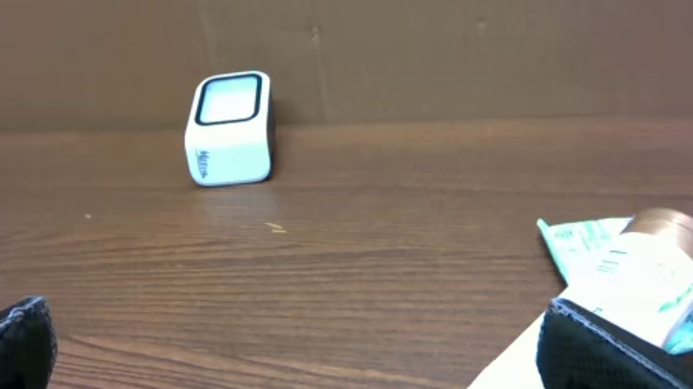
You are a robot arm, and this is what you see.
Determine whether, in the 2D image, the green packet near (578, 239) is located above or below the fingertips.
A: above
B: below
A
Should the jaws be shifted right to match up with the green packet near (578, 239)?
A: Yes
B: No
A
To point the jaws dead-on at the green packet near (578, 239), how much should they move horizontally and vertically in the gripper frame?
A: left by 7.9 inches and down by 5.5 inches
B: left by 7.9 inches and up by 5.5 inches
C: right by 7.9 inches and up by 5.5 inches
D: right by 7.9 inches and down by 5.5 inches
D
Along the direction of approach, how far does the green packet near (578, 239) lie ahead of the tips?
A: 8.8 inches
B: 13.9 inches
A
